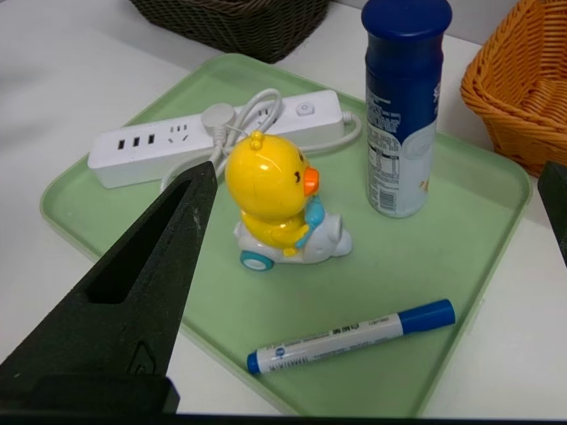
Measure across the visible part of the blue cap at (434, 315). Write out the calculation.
Actual size: about 3.7 cm
Endpoints: (401, 324), (453, 310)
Apparent size = sqrt((453 - 401)^2 + (324 - 310)^2) = 54 px
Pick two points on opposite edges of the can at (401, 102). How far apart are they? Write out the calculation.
Actual size: about 4.4 cm
Endpoints: (366, 102), (438, 102)
Apparent size = 438 - 366 = 72 px
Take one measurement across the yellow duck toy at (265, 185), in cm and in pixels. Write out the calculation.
Actual size: about 5.7 cm
Endpoints: (227, 161), (304, 209)
Apparent size = sqrt((304 - 227)^2 + (209 - 161)^2) = 91 px
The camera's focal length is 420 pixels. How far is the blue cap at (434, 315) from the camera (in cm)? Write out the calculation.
Distance from the camera = focal length * actual size / apparent size = 420 * 3.7 / 54 = 28.8 cm
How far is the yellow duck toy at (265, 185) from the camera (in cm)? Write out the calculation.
Distance from the camera = focal length * actual size / apparent size = 420 * 5.7 / 91 = 26.3 cm
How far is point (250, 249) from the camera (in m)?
0.315
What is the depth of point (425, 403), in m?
0.266
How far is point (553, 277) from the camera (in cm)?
31.7
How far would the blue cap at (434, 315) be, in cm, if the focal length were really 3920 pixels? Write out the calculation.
Distance from the camera = focal length * actual size / apparent size = 3920 * 3.7 / 54 = 268.6 cm
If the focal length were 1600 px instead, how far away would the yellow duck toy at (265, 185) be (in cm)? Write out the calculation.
Distance from the camera = focal length * actual size / apparent size = 1600 * 5.7 / 91 = 100.2 cm
